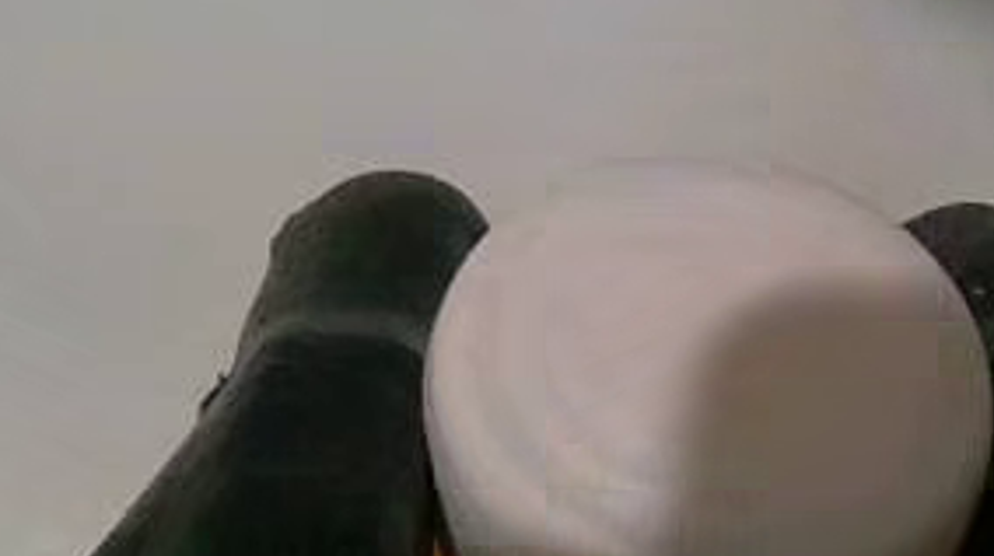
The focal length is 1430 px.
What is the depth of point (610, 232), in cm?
7.6
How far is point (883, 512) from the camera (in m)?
0.07
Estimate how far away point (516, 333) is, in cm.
7.0
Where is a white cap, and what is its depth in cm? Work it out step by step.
Location: (712, 382)
Edges: (435, 470), (981, 470)
Size in pixels = 981 - 435 = 546 px
Real size ~ 2.6 cm
Depth = focal length * real size / size in pixels = 1430 * 2.6 / 546 = 6.8 cm
